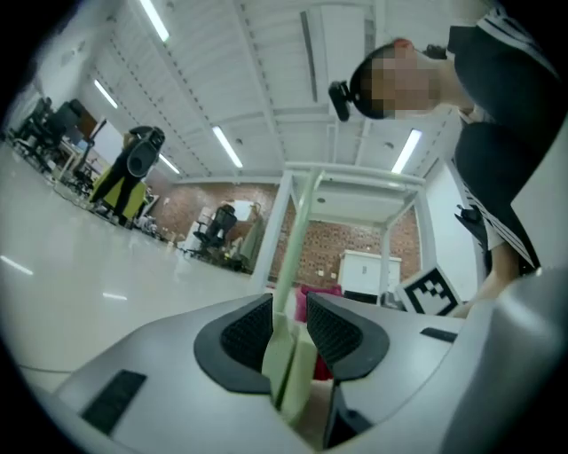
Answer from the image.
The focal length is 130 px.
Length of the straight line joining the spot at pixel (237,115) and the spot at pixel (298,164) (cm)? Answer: Straight line: 289.5 cm.
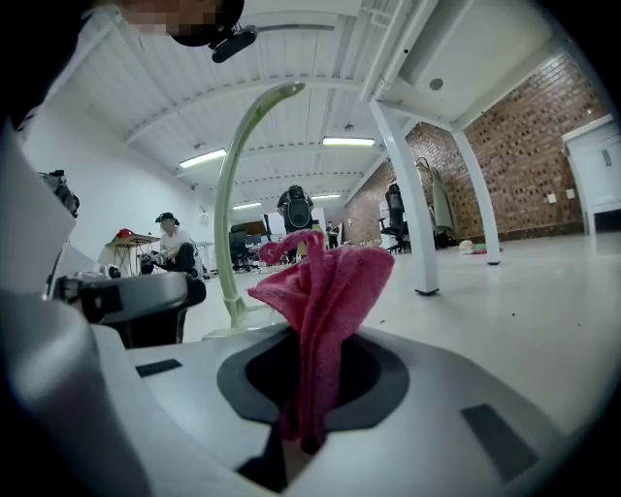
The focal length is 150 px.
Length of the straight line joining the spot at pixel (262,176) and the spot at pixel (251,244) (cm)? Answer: Straight line: 256.5 cm.
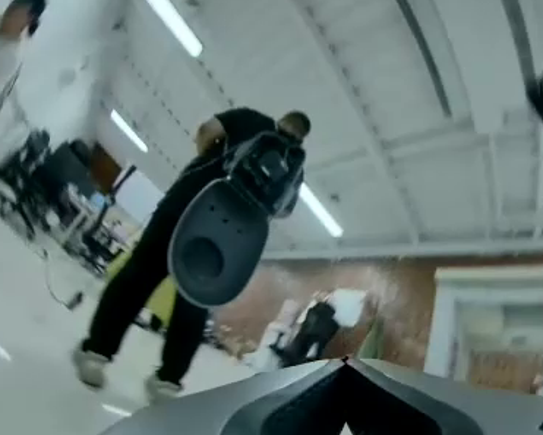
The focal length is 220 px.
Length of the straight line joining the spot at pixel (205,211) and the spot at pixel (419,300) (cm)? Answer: Straight line: 278.3 cm.
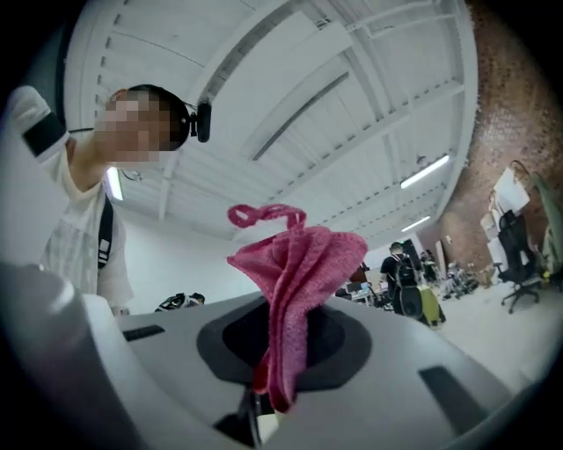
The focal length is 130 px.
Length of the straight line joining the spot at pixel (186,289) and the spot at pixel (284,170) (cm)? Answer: Straight line: 308.9 cm.
